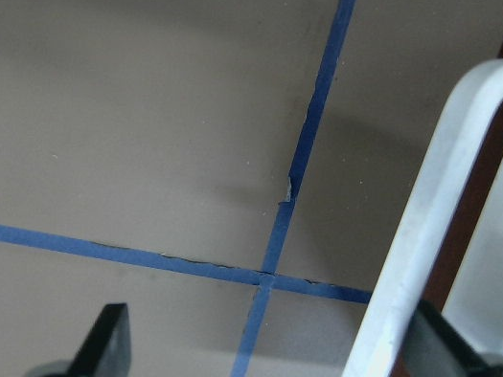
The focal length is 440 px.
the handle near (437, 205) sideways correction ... Right: 5.5 cm.
